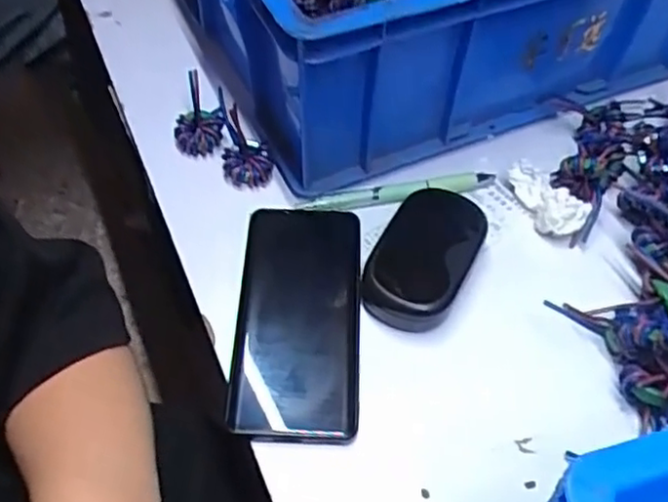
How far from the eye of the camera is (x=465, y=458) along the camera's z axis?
1.270 feet

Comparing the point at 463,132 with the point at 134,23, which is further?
the point at 134,23

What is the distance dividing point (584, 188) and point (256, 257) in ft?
0.77

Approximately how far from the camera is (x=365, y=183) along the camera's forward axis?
1.601 ft

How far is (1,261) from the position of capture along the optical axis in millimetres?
352

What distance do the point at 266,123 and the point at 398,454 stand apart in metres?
0.27

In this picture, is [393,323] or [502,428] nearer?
[502,428]

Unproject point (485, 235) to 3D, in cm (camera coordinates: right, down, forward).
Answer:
(10.1, -1.0, 46.1)

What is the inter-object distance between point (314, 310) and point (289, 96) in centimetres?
16.1

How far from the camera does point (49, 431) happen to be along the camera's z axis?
0.30 metres

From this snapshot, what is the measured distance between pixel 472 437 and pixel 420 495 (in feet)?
0.15

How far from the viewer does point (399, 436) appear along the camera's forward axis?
1.299ft

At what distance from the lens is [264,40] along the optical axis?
453mm

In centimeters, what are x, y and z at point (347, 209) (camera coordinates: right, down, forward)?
(1.0, -2.9, 48.5)

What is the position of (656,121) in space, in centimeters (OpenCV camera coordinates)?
(23.9, -9.6, 51.0)

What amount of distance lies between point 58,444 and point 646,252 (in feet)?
1.19

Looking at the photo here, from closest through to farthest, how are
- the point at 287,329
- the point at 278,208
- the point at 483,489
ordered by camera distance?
the point at 483,489 < the point at 287,329 < the point at 278,208

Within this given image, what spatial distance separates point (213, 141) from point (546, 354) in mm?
277

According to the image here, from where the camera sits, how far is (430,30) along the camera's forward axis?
41.8 cm

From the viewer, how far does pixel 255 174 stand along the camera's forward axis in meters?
0.50

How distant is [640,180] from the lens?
500mm

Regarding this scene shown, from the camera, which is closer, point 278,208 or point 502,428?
point 502,428

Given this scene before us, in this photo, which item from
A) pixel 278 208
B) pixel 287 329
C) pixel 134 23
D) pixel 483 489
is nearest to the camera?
pixel 483 489
